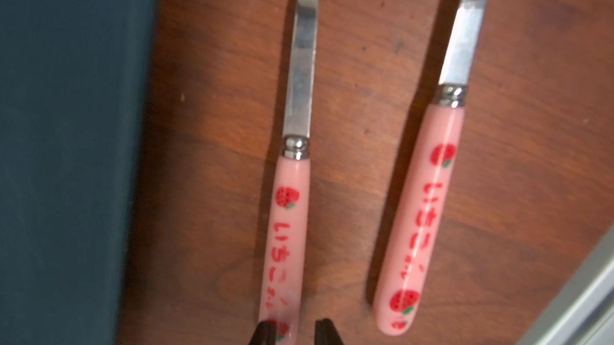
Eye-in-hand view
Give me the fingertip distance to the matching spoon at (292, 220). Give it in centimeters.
4.0 cm

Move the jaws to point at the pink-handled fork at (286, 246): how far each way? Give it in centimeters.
left: 0.4 cm, up: 3.0 cm

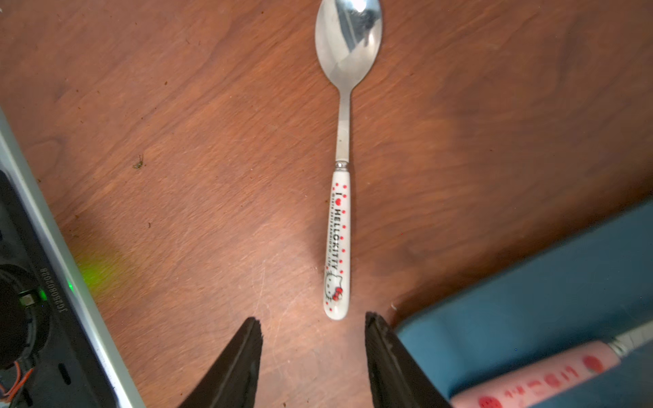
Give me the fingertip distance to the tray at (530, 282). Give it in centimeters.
11.8 cm

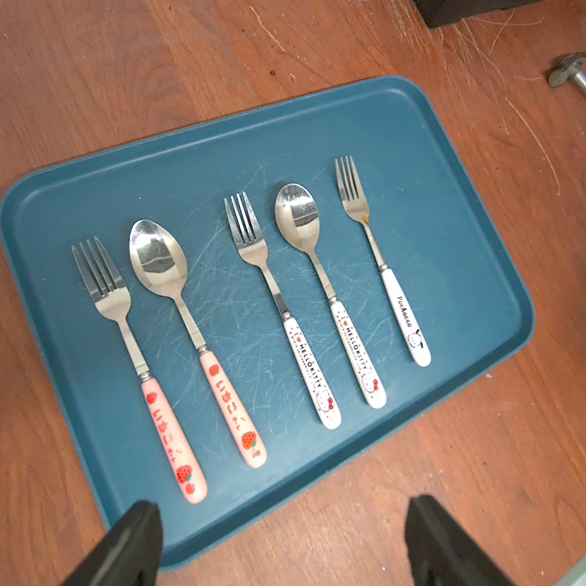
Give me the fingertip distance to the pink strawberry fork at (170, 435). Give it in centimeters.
17.2 cm

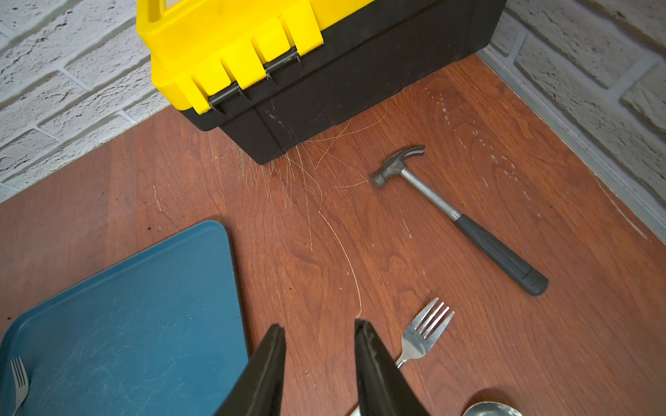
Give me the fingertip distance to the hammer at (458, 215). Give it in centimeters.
18.9 cm

